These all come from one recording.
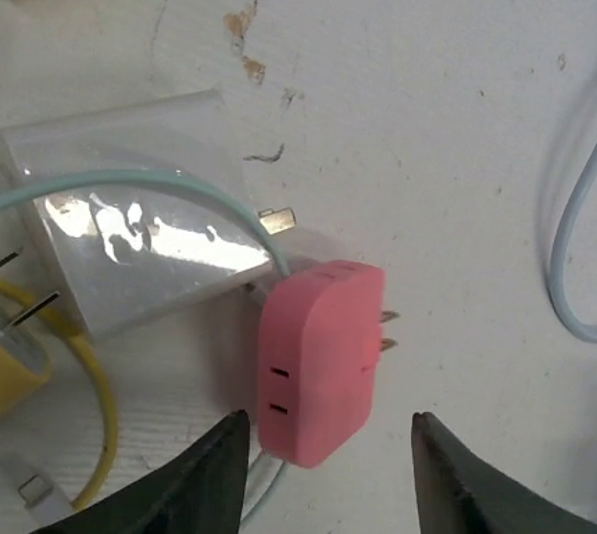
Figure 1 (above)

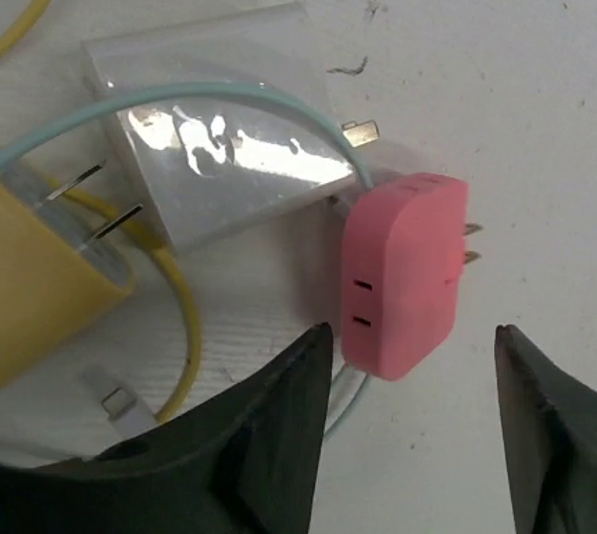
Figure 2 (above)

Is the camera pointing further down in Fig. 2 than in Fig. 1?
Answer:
yes
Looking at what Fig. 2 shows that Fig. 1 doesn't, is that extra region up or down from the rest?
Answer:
down
